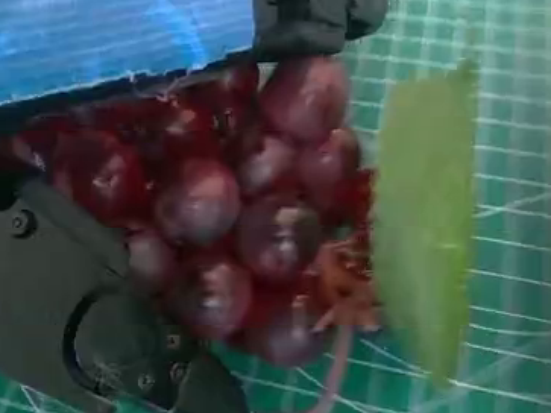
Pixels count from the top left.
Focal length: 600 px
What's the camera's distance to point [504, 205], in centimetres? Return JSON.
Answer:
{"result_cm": 16.3}
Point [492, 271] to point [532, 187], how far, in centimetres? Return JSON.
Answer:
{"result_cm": 2.9}
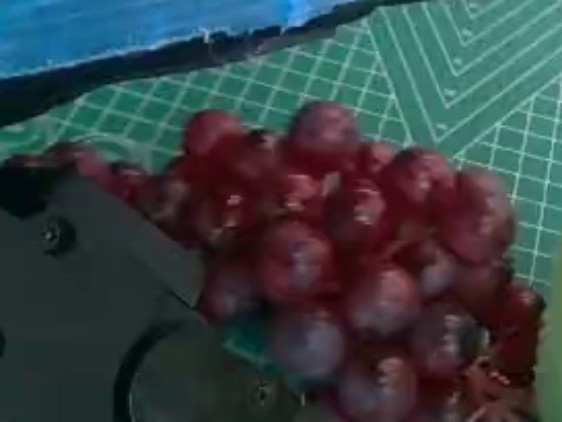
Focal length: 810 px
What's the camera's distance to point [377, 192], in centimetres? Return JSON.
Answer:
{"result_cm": 18.5}
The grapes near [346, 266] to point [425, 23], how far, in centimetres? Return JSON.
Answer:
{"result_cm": 15.3}
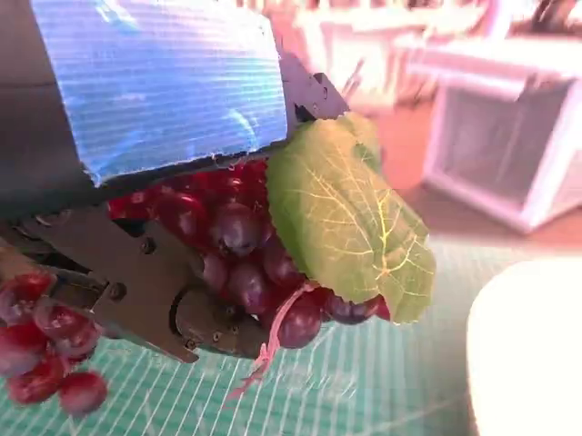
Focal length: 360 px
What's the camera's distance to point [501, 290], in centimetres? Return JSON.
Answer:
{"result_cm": 20.1}
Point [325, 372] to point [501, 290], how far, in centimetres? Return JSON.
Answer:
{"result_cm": 11.6}
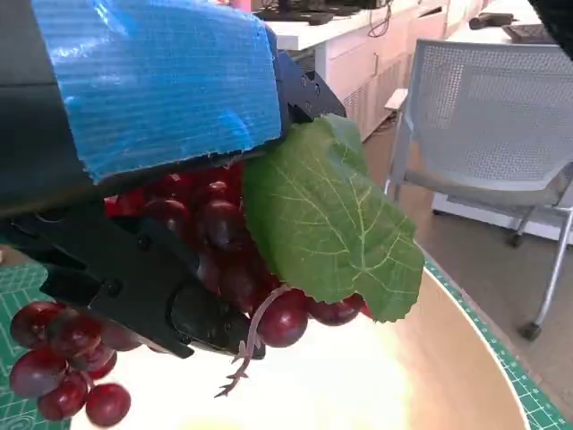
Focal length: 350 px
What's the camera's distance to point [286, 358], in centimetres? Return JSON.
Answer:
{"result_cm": 25.9}
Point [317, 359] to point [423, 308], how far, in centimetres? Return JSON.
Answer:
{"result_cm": 8.6}
